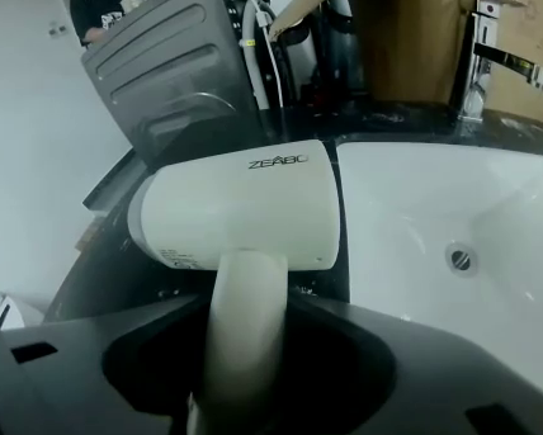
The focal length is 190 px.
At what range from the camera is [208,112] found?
44.8 cm

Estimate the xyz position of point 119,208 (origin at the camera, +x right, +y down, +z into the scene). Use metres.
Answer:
(-0.205, -0.008, 0.214)

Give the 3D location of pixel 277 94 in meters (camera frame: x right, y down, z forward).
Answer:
(0.021, -0.316, 0.440)

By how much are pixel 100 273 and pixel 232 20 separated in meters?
0.505

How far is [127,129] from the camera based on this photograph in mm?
509

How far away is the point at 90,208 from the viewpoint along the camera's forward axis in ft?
4.063

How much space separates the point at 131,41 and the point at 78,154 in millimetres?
1552

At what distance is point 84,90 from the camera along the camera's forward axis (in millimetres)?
1024

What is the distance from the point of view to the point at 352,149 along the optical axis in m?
0.219

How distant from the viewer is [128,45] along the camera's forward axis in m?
0.296

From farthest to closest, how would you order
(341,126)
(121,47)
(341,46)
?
(341,46)
(121,47)
(341,126)

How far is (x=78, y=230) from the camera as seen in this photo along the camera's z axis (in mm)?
1154

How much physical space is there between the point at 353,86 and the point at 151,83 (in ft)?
3.719

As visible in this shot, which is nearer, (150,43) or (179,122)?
(150,43)

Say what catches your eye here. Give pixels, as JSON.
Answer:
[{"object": "hair dryer", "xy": [240, 207]}, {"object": "basin", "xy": [514, 244]}]

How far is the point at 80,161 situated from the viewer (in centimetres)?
114.5

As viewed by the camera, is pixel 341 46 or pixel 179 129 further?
pixel 341 46

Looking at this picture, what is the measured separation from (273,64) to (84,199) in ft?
6.052
